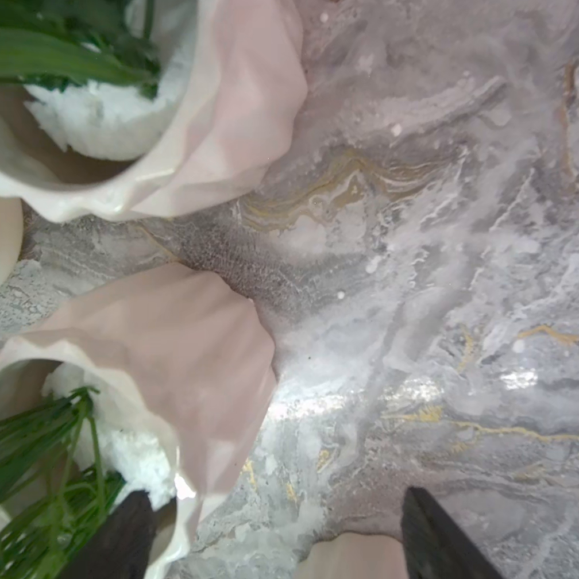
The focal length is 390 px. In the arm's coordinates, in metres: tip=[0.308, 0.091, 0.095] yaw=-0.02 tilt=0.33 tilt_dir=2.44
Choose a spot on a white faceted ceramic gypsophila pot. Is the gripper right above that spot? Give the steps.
White faceted ceramic gypsophila pot: pixel (165, 338)
Spot straight below the gripper: (323, 363)
Gap right in the image ~ -0.044 m
Gap up in the image ~ 0.028 m
Image right, in the arm's axes = (cos(yaw), sin(yaw)) = (cos(-0.02), sin(-0.02)) = (1.000, -0.020)
Image up, in the arm's axes = (-sin(yaw), cos(yaw)) = (0.020, 1.000)
Move = gap right * image right + gap up * image up = -0.044 * (1.000, -0.020) + 0.028 * (0.020, 1.000) = (-0.043, 0.029) m
New position = tip + move = (0.308, 0.091) + (-0.043, 0.029) = (0.265, 0.120) m
Distance to move = sqrt((-0.043)**2 + 0.029**2) = 0.052 m
Lined up (within 0.02 m)? 0.052 >= 0.02, so no
